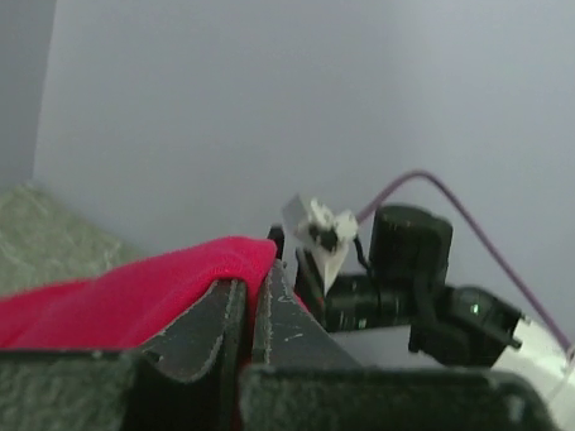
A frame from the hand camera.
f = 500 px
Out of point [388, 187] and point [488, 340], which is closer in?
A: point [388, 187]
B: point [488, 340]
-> B
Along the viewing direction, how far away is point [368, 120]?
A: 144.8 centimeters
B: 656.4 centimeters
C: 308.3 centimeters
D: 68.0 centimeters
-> D
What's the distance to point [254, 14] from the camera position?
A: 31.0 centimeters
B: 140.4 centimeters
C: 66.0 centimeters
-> C
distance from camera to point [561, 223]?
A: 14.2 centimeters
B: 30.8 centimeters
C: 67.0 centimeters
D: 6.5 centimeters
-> C
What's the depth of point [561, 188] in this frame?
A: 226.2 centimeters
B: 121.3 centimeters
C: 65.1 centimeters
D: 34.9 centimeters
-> C
